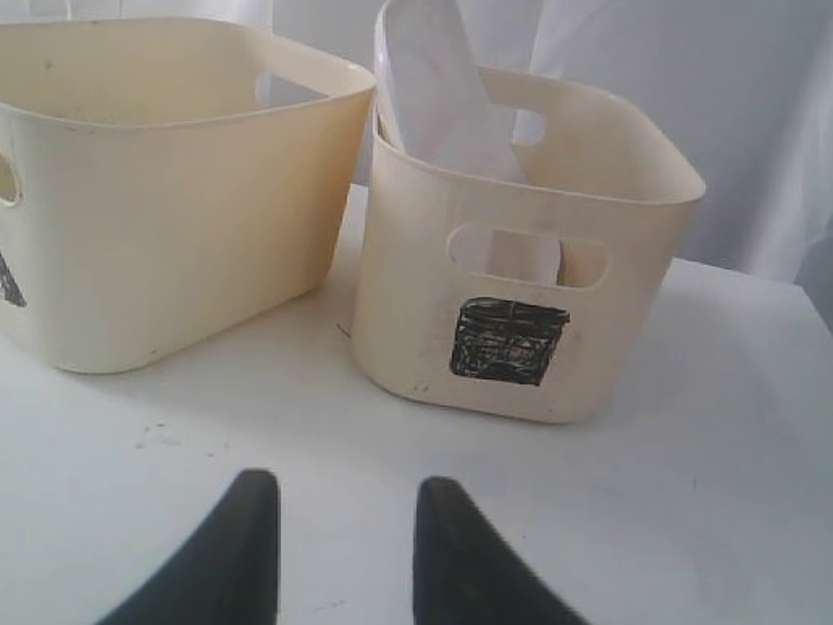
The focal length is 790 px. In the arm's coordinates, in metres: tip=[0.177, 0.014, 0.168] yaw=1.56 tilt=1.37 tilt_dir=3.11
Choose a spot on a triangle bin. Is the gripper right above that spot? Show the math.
Triangle bin: pixel (128, 186)
Spot straight below the gripper: below the image
Error right in the image ≈ -0.096 m
Error up in the image ≈ 0.267 m
Image right, in the arm's axes = (cos(yaw), sin(yaw)) = (cos(1.56), sin(1.56)) = (0.011, 1.000)
Image up, in the arm's axes = (-sin(yaw), cos(yaw)) = (-1.000, 0.011)
Move = error right × image right + error up × image up = -0.096 × (0.011, 1.000) + 0.267 × (-1.000, 0.011) = (-0.268, -0.093) m
Target = tip + move = (0.177, 0.014) + (-0.268, -0.093) = (-0.091, -0.079) m
Distance to move = √((-0.268)² + (-0.093)²) = 0.284 m
Lined up (within 0.02 m)? 0.284 ≥ 0.02, so no
